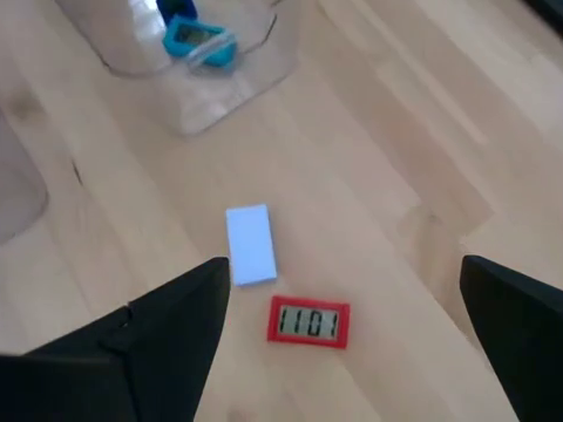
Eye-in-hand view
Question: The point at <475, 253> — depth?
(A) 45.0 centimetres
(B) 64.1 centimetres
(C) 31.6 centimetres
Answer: (C)

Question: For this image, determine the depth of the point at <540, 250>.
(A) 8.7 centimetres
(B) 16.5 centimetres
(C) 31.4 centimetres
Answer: (C)

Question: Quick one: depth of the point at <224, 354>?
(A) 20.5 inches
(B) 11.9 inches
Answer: (B)

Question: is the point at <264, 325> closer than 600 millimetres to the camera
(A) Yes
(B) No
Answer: (A)

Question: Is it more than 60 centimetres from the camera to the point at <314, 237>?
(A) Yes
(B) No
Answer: (B)

